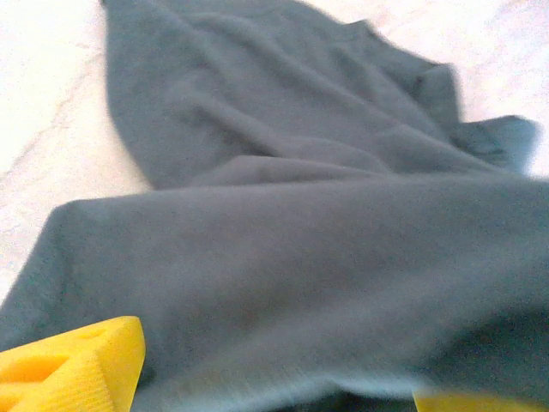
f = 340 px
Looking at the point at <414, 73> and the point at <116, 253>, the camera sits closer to the point at <116, 253>.
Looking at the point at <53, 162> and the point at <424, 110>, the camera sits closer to the point at <53, 162>.
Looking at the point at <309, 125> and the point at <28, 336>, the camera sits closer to the point at <28, 336>.
